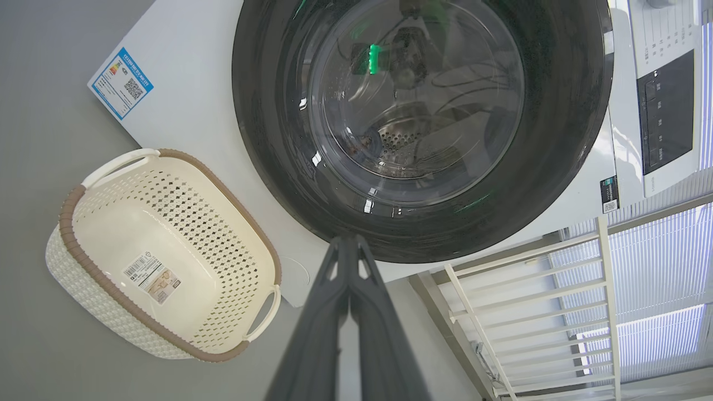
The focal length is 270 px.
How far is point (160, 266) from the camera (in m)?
0.440
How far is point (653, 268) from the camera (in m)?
1.262
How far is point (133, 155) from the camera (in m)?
0.329
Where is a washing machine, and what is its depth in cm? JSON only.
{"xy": [436, 126], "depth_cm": 40.9}
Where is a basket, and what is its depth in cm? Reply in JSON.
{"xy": [162, 257], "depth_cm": 45.0}
